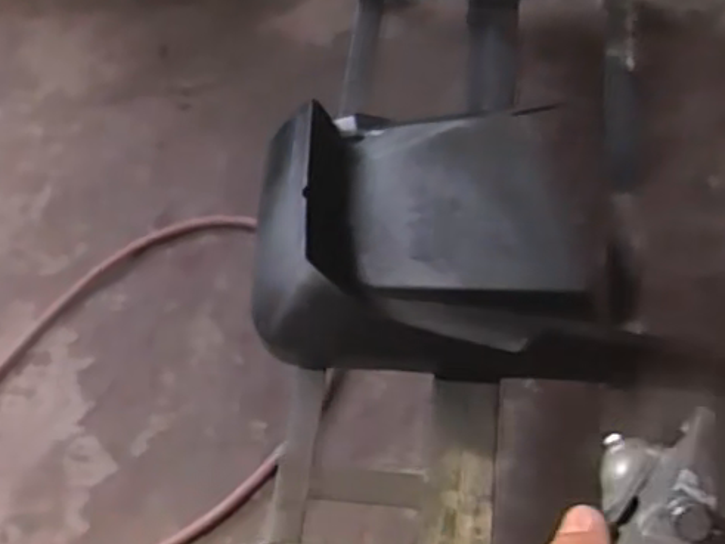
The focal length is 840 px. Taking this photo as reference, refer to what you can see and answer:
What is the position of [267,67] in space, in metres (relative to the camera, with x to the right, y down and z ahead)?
(-0.142, -0.307, 1.265)

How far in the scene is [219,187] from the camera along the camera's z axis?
113.4 centimetres

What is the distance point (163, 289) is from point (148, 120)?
282mm

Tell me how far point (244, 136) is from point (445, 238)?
0.609 m

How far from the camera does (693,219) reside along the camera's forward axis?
3.492ft

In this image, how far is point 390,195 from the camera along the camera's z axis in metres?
0.685

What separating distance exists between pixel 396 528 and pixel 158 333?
1.241 ft

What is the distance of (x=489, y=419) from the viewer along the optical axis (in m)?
0.641

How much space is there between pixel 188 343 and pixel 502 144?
1.819ft

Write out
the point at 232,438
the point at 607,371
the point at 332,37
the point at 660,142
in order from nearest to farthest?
the point at 607,371, the point at 232,438, the point at 660,142, the point at 332,37

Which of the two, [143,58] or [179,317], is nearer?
[179,317]

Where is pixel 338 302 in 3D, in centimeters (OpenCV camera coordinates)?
(-1.8, 2.3, 63.2)

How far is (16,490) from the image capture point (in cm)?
98.0

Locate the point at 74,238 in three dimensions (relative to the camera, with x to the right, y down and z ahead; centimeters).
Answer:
(-39.0, -4.5, 114.3)

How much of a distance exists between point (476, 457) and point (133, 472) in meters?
0.509

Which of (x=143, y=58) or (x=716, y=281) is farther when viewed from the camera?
(x=143, y=58)

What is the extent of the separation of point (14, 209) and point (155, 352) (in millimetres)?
349

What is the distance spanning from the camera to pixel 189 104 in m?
1.235

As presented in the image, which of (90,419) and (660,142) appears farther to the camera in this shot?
(660,142)

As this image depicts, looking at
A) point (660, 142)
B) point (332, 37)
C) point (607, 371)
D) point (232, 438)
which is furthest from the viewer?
point (332, 37)

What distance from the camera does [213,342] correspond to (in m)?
1.046

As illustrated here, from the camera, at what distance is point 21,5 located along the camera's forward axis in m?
1.358

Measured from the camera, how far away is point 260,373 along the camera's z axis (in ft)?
3.352
